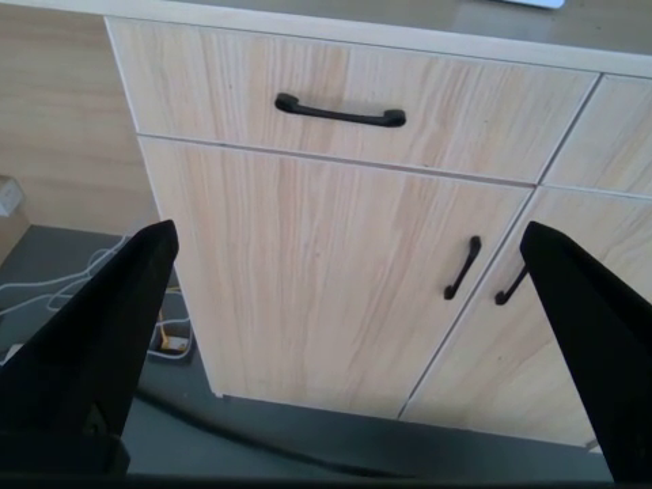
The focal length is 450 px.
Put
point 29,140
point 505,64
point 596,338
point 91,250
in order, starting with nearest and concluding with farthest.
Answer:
1. point 596,338
2. point 505,64
3. point 29,140
4. point 91,250

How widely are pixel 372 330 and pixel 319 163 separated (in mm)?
361

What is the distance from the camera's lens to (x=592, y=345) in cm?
9.7

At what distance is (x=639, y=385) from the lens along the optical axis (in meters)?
0.085

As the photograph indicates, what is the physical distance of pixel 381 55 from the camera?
16.26 inches

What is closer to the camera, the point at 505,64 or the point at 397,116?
the point at 505,64

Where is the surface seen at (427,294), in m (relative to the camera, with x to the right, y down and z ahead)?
(0.151, 0.074, 0.673)

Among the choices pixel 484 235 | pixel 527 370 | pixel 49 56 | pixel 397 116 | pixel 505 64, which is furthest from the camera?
pixel 49 56

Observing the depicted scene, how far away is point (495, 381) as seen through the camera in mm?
860

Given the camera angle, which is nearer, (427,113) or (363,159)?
(427,113)

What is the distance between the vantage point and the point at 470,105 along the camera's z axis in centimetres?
43.9

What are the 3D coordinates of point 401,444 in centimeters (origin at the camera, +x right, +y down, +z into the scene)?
(18.2, 47.8, 108.3)

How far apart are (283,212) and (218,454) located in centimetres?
73.6

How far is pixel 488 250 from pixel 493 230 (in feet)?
0.121

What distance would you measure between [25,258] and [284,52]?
126.7 centimetres

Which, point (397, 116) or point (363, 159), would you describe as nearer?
point (397, 116)

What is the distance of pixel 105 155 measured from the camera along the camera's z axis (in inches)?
46.10

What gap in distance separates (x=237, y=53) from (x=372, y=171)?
187 millimetres

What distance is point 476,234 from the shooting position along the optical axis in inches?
22.35

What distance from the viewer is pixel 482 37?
1.284ft

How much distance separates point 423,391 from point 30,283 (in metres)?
1.116

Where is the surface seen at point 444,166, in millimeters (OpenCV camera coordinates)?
(129, -84, 496)

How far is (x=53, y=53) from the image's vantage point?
3.212 feet
